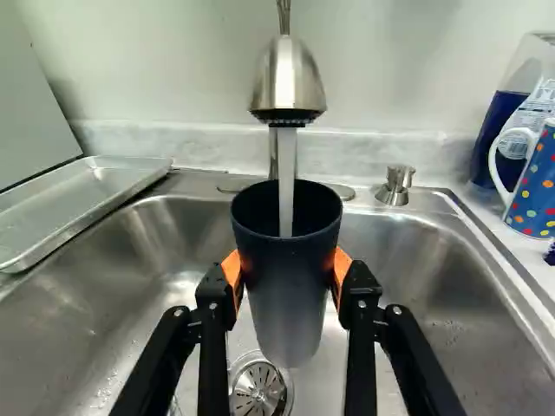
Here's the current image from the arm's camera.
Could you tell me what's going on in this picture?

A gripper with orange-tipped fingers holds a dark cup under a running faucet over a metal sink.

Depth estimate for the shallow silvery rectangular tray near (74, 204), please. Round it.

Approx. 35 centimetres

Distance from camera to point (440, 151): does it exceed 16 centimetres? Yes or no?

Yes

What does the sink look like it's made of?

Stainless steel

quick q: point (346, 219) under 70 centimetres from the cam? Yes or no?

Yes

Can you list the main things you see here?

Sink, faucet, dark cup, gripper, metal tray, polka-dot mug, bottle

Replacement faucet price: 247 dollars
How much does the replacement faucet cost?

The replacement faucet costs 247 dollars.

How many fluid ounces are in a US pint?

16 fluid ounces

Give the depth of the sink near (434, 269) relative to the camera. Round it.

Approx. 30 centimetres

